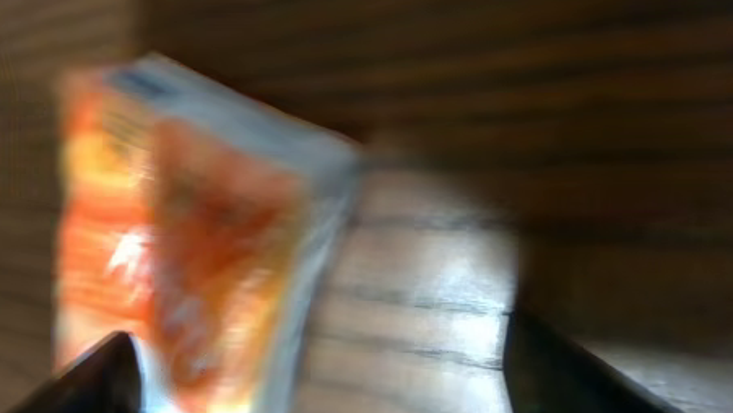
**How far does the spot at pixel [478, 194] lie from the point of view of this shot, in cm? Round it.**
~10 centimeters

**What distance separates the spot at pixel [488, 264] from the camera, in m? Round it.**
~0.10 meters

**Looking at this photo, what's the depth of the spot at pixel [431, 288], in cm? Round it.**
~11 centimeters

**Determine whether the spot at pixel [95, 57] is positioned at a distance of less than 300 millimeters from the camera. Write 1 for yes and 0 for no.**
1

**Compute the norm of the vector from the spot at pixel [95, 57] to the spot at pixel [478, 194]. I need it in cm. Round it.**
~9 centimeters

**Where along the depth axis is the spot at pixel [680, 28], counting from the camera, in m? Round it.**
~0.08 meters

